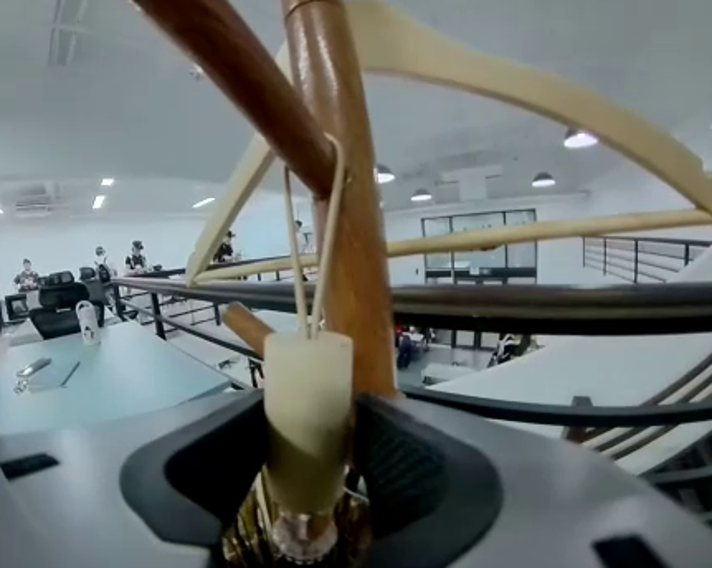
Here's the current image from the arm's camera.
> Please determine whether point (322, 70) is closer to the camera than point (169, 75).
Yes
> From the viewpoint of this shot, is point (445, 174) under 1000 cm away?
Yes
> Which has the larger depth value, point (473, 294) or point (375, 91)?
Point (375, 91)
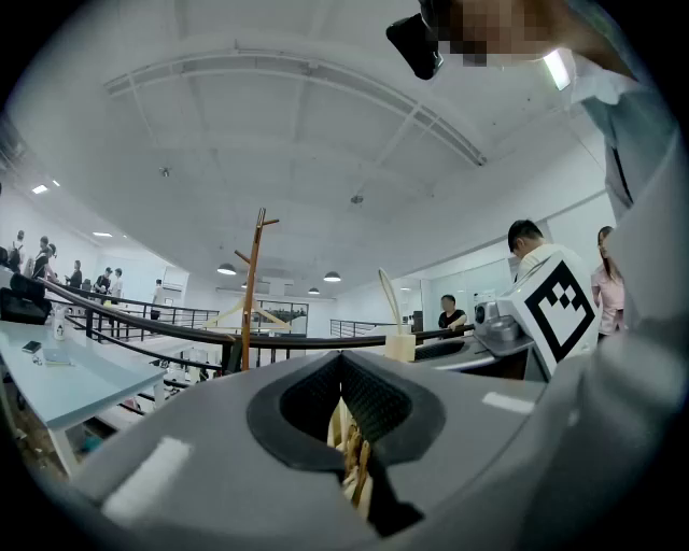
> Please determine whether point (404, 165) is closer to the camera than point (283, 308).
Yes
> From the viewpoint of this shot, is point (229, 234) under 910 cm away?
Yes
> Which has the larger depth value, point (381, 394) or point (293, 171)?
Point (293, 171)
